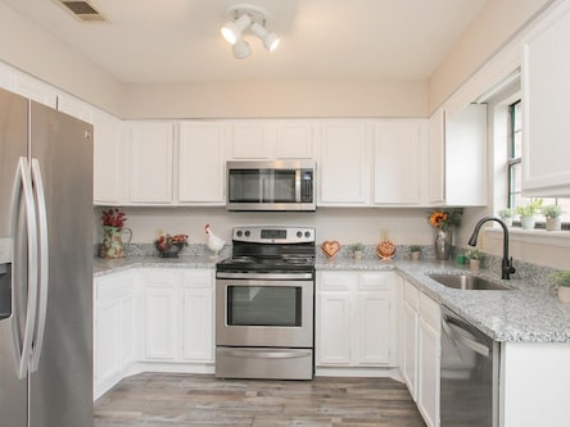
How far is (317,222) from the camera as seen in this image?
3.61 m

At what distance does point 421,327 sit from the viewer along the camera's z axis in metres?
2.25

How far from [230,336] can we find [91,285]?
1.22 metres

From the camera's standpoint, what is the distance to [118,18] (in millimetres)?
2392

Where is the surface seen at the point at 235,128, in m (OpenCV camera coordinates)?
(-0.44, -0.76, 3.43)

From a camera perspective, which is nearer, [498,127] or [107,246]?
[498,127]

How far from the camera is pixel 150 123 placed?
3525 millimetres

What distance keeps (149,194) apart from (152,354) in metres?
1.35

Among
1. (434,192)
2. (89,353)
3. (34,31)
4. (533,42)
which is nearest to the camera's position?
(533,42)

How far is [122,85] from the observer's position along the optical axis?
358cm

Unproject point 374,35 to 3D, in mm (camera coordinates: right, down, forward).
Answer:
(604, -1202, 2497)

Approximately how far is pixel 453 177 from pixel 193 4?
210 cm

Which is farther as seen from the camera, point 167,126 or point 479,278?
point 167,126

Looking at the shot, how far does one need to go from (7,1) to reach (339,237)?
289 cm

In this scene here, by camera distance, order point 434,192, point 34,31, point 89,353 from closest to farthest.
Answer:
point 89,353
point 34,31
point 434,192

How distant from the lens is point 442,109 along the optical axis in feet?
9.40

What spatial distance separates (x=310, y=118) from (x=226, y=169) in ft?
2.86

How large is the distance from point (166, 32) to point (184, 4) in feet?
1.38

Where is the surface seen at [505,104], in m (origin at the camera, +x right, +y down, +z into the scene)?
(1.52, -0.75, 2.52)

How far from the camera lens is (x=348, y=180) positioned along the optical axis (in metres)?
3.32

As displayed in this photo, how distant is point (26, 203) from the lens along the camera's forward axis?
155 cm

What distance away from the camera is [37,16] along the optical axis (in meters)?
2.38

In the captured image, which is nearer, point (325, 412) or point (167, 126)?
point (325, 412)
